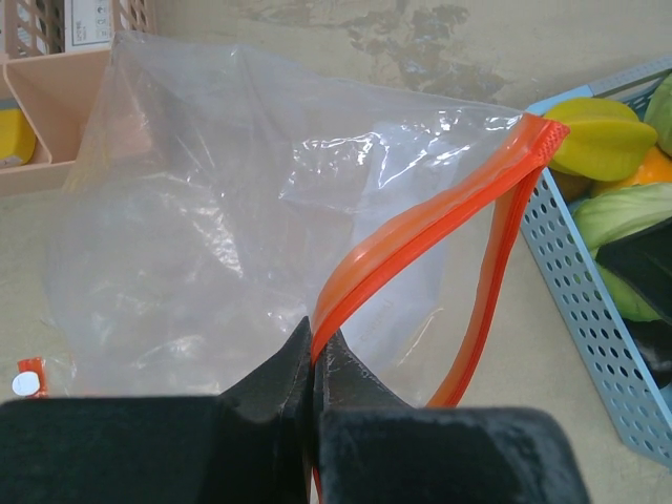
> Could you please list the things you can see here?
I can see a clear plastic bag with an orange-red edge, a blue-grey basket of produce-like items, pinkish containers, a yellow item, a small red and white object, and a black gripper.
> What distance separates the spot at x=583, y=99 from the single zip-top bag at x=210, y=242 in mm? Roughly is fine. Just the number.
319
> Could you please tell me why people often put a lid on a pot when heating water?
A lid keeps heat and steam in, so the water heats up faster and uses less energy.
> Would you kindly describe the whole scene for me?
A black gripper is at the bottom of the view, over a pale, worn surface, with a clear plastic bag with an orange-red edge in front of it. On the right is a perforated basket holding items that look like fruit and vegetables, and at the upper left are pinkish containers, with something yellow in one of them.
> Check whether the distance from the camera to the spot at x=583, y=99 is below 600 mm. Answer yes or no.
Yes
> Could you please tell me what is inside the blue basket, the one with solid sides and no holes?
Actually, the basket's sides have holes.
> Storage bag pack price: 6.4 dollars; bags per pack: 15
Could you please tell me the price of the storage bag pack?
The storage bag pack costs 6.4 dollars.
